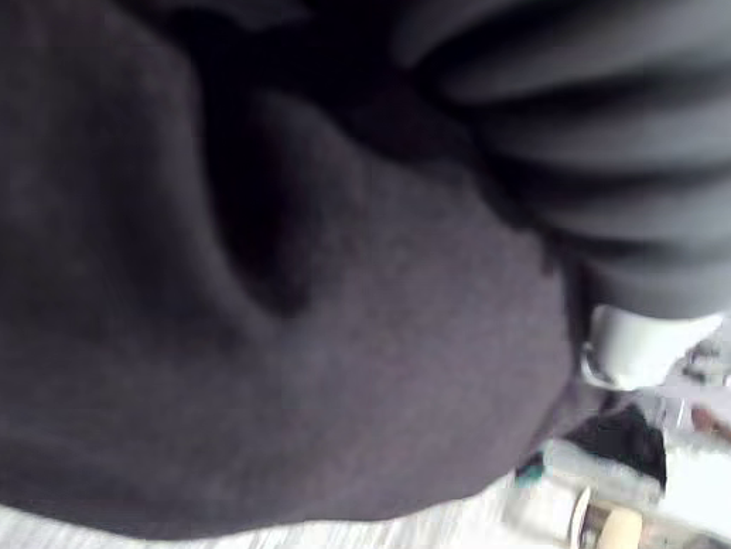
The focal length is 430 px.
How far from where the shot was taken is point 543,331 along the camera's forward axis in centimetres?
12.1

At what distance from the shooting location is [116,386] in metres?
0.10

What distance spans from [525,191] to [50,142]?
0.311ft

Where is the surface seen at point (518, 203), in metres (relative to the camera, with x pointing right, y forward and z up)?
(0.028, 0.077, 0.013)

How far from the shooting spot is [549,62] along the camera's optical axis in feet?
0.19

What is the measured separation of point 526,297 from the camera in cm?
9.7

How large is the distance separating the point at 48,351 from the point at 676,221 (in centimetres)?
12.0

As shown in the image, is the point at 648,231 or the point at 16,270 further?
the point at 16,270

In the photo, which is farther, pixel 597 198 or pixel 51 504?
pixel 51 504

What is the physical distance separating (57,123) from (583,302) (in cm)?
12.0

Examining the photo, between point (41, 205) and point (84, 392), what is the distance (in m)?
0.04

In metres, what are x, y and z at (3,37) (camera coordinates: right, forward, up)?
(-0.071, 0.091, 0.046)

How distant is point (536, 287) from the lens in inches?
3.63

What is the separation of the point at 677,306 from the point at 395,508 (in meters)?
0.09

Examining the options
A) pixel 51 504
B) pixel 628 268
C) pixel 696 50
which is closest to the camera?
pixel 696 50

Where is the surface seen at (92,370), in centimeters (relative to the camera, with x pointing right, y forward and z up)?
(-5.9, 9.4, -2.1)

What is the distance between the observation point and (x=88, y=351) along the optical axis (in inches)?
3.69

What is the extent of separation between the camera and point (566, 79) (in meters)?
0.06

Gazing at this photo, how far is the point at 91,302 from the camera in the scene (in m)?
0.10

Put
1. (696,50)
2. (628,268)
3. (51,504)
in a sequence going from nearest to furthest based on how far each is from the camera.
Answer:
1. (696,50)
2. (628,268)
3. (51,504)

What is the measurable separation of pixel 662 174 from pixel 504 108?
24 millimetres

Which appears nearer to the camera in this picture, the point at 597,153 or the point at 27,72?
the point at 597,153

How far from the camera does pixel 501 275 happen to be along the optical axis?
101 millimetres
